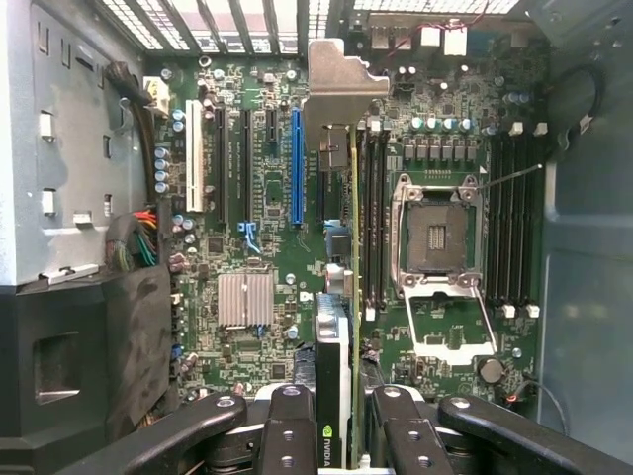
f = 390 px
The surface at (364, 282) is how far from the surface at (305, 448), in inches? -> 9.7
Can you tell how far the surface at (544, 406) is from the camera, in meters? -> 0.321
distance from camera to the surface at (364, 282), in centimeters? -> 32.1
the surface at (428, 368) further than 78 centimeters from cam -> No.
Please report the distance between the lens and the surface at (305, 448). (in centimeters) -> 7.9
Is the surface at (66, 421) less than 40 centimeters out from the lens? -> Yes.
